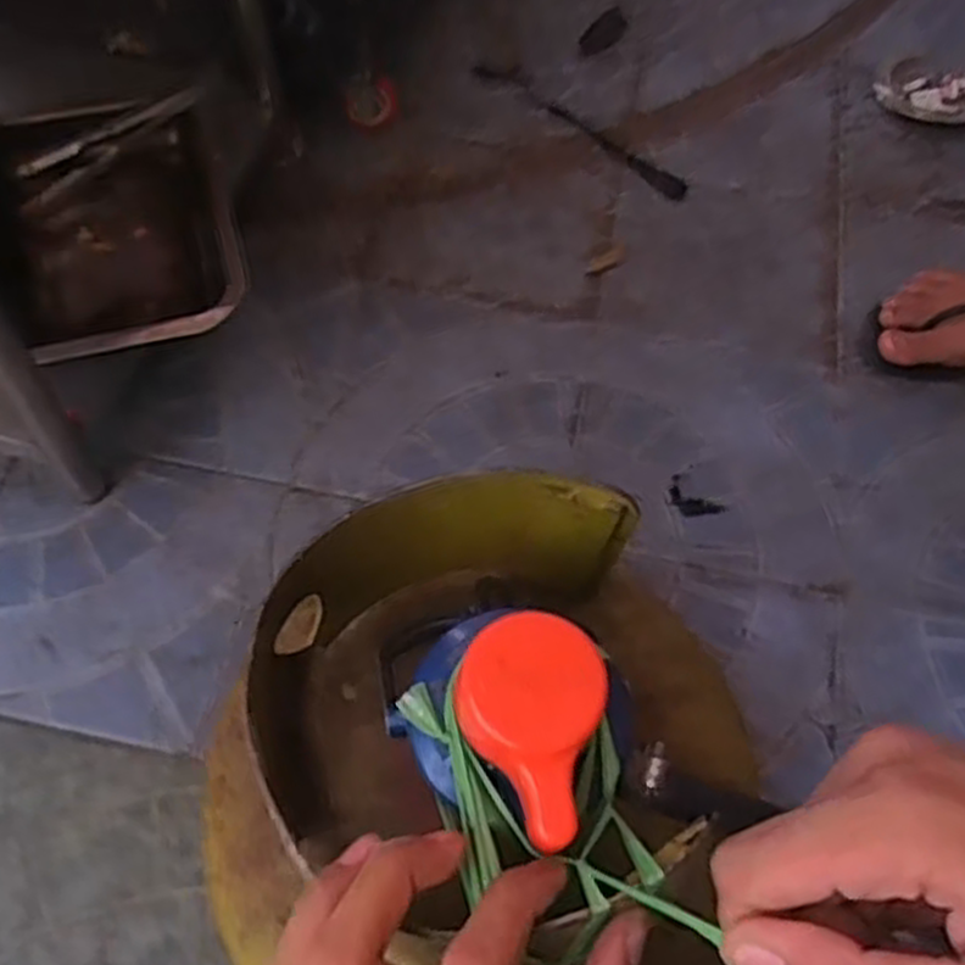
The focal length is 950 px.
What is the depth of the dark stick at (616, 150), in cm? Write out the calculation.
Edges: (480, 65), (686, 195)
Actual size ≈ 22.8 cm
Apparent size = √((686 - 480)² + (195 - 65)²) = 244 px
Distance = focal length × actual size / apparent size = 950 × 22.8 / 244 = 88.8 cm
